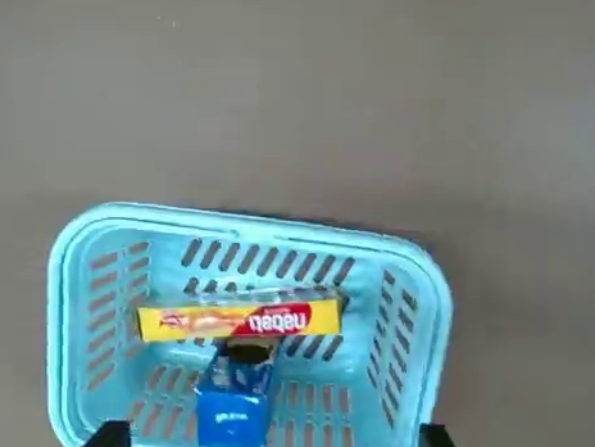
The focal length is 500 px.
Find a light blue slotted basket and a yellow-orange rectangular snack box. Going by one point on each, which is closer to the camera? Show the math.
Light blue slotted basket: at (359, 388), depth ≈ 56.9 cm
Yellow-orange rectangular snack box: at (305, 311), depth ≈ 48.2 cm
Depths: 48.2 < 56.9
Answer: yellow-orange rectangular snack box
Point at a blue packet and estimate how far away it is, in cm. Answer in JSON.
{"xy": [237, 384], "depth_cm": 43.5}
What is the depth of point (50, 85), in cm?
53.1
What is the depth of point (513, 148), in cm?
53.6
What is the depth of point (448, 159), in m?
0.540
